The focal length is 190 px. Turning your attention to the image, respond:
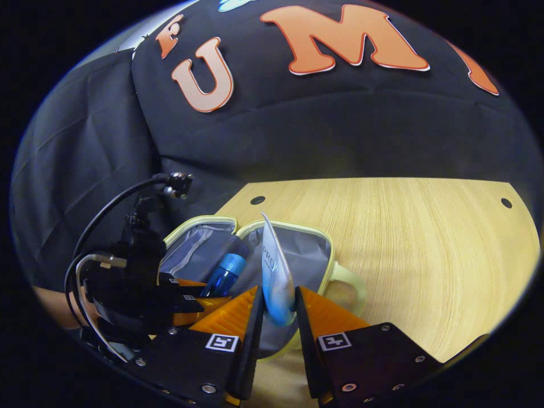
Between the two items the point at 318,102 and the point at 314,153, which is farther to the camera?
the point at 314,153

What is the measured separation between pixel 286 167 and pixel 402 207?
14.80 inches

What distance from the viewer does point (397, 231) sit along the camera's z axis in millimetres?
307

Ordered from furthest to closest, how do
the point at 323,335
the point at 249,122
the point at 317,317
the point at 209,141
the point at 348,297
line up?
the point at 209,141 > the point at 249,122 > the point at 348,297 > the point at 317,317 > the point at 323,335

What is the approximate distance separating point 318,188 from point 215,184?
0.46m

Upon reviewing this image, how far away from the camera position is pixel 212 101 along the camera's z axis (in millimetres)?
474

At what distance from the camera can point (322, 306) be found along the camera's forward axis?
0.10m

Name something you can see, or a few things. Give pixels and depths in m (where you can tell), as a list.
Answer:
- bottle (224,273)
- suitcase (327,249)
- cable (107,207)
- wooden table (421,243): 0.255 m

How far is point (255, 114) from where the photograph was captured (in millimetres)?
469

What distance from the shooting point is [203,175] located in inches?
29.71

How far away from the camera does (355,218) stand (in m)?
0.39

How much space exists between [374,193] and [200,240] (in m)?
0.49

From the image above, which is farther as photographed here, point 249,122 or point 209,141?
point 209,141

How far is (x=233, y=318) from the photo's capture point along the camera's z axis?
9.0 centimetres

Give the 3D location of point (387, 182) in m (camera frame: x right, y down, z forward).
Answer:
(0.343, -0.077, 0.458)

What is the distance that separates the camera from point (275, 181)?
0.65 meters

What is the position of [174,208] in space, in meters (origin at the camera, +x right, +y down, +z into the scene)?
(-0.479, 0.023, 0.806)

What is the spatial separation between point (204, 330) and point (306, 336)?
0.184 ft
